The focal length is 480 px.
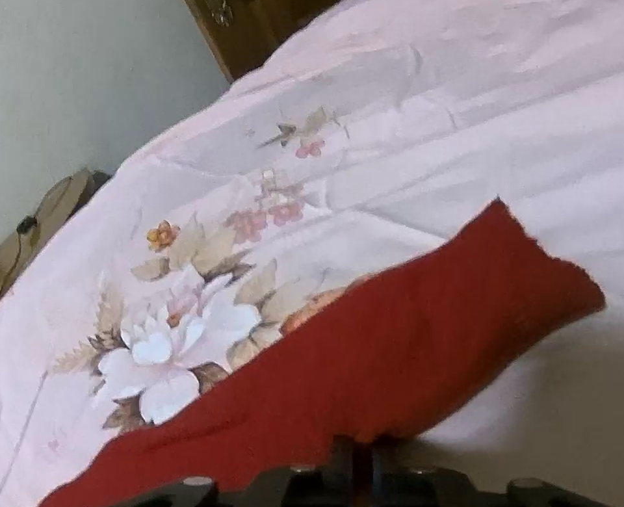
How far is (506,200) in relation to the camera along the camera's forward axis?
0.771ft

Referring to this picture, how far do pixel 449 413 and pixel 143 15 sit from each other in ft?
4.106

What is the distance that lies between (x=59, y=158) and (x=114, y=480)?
110.3 centimetres

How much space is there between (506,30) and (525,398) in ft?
1.065

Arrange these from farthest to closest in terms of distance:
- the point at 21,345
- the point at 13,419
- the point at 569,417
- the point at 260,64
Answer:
the point at 260,64, the point at 21,345, the point at 13,419, the point at 569,417

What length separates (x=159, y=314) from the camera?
0.300 metres

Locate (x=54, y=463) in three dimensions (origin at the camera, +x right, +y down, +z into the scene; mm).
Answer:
(-163, 120, 248)

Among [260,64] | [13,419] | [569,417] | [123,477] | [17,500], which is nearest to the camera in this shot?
[569,417]

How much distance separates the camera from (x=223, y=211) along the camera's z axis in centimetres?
35.5

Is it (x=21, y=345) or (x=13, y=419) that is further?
(x=21, y=345)

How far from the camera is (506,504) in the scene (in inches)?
2.89

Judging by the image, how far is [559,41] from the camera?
1.026 feet

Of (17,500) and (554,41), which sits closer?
(17,500)

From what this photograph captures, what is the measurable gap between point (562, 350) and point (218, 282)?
0.655 ft

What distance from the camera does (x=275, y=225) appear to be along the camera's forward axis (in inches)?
12.06

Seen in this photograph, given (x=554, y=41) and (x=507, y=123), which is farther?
(x=554, y=41)

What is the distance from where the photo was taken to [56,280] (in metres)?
0.431

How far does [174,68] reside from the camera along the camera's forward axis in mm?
1180

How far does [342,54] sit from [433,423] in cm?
44.3

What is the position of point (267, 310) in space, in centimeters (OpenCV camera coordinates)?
(-2.3, 2.9, 25.0)

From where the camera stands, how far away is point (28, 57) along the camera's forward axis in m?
0.956

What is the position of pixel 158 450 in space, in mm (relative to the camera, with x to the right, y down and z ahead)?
(-65, 79, 182)

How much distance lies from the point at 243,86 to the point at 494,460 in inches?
20.88
